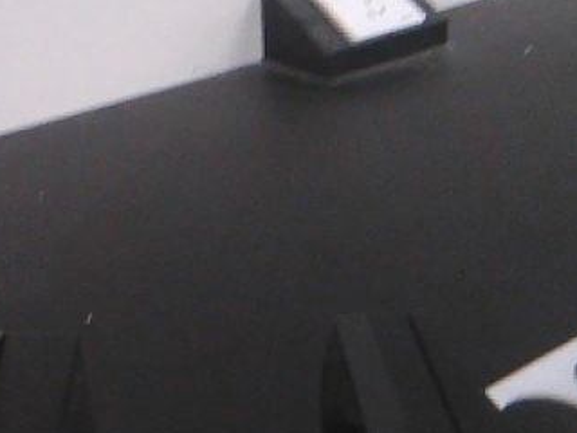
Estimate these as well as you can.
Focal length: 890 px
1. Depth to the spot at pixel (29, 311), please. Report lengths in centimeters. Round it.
45 cm
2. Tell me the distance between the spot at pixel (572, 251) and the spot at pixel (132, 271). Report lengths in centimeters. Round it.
23 cm
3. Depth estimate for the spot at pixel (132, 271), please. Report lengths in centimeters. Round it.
48 cm
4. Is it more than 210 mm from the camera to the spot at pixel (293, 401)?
Yes
